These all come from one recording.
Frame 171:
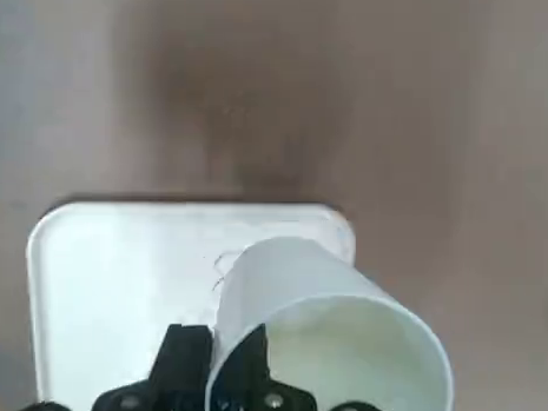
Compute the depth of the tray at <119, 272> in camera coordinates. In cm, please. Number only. 30.6
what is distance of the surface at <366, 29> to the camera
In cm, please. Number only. 29.5
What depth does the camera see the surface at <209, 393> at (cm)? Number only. 11.0
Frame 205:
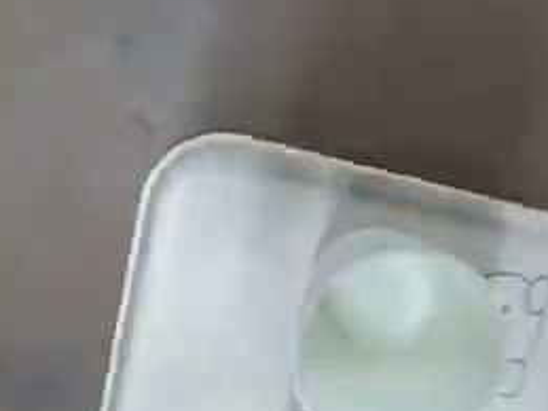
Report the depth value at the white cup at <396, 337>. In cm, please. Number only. 36.0
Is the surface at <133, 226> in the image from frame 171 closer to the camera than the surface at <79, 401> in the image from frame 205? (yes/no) Yes
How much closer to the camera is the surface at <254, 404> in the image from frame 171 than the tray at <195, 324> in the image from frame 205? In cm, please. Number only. 25.5
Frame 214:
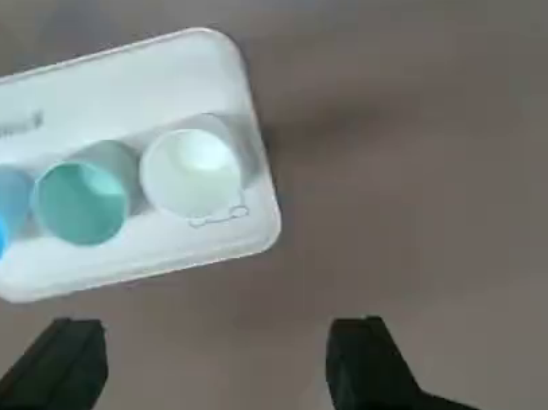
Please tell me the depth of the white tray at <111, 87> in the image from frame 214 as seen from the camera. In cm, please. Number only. 45.1
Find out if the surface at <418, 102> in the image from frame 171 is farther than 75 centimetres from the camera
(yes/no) No
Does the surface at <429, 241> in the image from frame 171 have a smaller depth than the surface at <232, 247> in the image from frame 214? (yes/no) Yes
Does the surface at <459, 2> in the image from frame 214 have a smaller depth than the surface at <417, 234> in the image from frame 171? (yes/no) No
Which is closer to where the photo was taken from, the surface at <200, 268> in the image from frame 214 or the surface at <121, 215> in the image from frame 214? surface at <121, 215> in the image from frame 214
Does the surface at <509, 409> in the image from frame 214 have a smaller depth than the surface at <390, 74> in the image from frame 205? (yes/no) No
